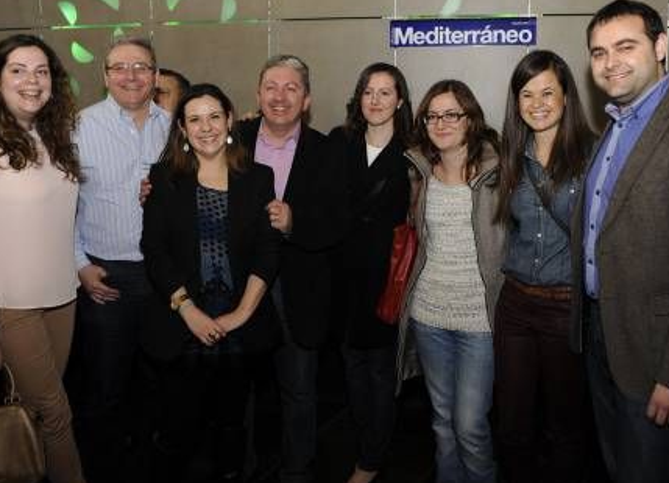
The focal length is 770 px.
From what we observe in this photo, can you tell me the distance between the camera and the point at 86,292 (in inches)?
133

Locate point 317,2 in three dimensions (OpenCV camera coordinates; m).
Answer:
(-0.13, -1.80, 5.79)

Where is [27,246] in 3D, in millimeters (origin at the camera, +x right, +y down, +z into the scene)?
(-1039, 18, 2607)

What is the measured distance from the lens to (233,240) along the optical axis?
274 centimetres

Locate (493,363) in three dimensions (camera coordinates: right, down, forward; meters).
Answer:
(0.59, 0.46, 2.87)

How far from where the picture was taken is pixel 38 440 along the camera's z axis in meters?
2.56

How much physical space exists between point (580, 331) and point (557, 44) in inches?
141

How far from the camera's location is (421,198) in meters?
2.99

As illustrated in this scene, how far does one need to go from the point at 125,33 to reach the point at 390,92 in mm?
3553

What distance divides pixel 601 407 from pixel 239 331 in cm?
124

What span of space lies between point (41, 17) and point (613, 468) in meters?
5.61

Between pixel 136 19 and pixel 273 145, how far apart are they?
338 cm

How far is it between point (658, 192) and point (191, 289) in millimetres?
1571

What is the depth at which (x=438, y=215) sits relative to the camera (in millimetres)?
2888

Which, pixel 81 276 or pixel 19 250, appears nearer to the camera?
pixel 19 250

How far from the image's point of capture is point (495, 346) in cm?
280

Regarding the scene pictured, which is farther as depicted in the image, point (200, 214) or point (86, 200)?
point (86, 200)

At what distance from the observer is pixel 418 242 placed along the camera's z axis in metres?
3.02

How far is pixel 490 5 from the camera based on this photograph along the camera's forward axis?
553 cm

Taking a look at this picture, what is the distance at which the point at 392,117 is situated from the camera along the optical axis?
3.31 m

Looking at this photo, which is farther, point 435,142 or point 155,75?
point 155,75
